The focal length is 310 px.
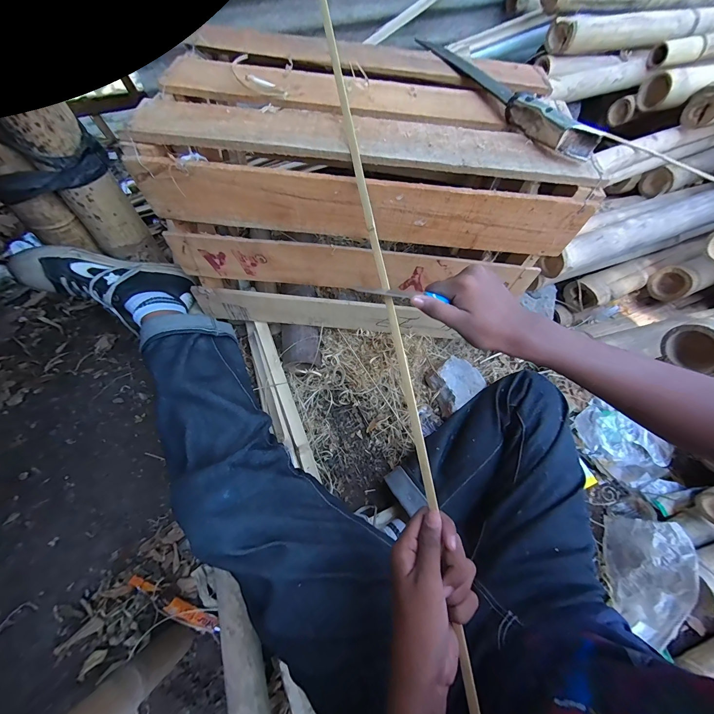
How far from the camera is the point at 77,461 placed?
1.841 feet

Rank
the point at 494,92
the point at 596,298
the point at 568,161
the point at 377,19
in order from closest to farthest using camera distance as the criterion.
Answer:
the point at 568,161 < the point at 494,92 < the point at 596,298 < the point at 377,19

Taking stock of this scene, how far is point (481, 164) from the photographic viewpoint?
36.7 cm

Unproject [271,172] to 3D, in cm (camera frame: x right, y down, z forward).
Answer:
(-10.4, -22.4, 37.2)

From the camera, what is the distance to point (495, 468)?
1.722 ft

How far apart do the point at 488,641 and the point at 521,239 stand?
1.654 feet

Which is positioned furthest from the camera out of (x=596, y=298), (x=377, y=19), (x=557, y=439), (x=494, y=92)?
(x=377, y=19)

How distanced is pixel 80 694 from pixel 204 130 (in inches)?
29.61

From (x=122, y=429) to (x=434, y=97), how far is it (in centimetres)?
78.0

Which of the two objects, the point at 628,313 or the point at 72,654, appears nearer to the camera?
the point at 72,654

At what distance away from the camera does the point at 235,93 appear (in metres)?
0.417

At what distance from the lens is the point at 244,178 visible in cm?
37.7

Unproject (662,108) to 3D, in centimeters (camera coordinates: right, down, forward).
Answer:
(72.3, -58.8, 72.7)

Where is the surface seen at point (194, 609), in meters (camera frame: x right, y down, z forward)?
(-0.252, 0.391, 0.476)

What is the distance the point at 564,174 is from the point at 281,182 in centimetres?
34.3

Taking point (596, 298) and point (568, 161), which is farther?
point (596, 298)

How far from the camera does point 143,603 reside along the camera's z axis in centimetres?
47.1

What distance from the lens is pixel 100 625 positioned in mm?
446

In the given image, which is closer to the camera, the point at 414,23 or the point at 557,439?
the point at 557,439

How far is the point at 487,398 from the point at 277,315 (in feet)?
1.451

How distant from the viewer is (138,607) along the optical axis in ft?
1.534

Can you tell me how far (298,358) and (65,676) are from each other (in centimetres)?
56.0

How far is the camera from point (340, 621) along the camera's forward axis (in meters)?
0.337
